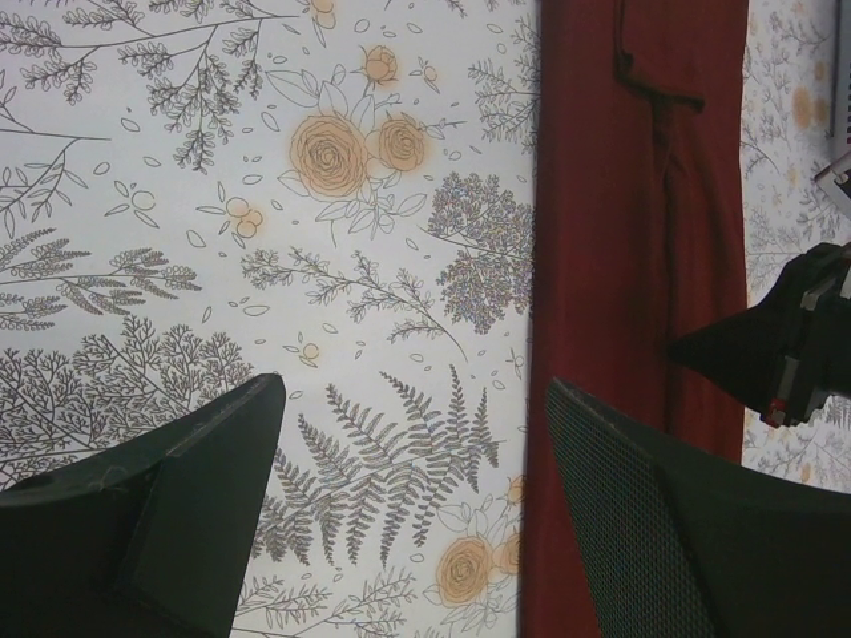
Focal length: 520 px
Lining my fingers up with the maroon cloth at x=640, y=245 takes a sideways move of 16 cm right.
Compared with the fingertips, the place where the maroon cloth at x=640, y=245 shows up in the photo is higher.
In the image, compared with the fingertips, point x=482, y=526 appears lower.
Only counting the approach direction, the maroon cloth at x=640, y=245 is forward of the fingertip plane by 19 cm.
